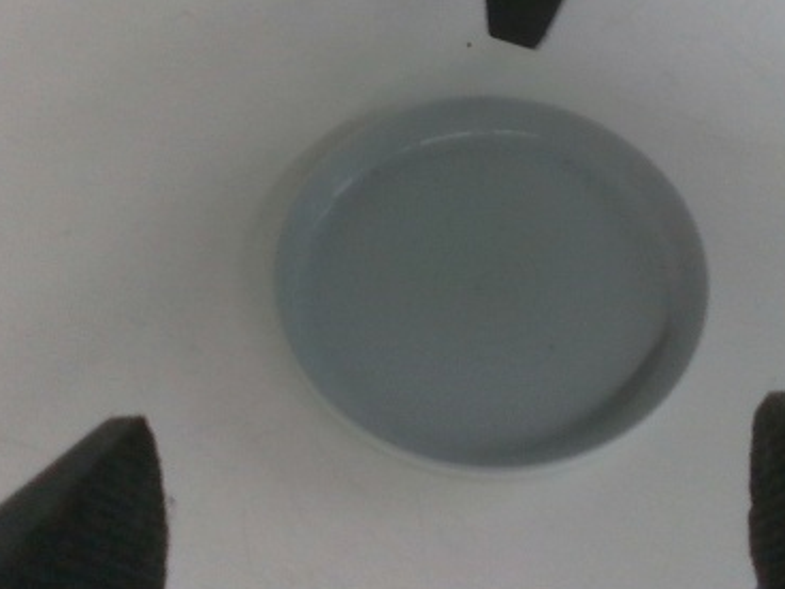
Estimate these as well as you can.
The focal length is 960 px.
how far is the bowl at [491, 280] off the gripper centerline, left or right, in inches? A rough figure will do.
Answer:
1 in right.
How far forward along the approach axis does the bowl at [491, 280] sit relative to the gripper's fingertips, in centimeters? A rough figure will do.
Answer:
30 cm.
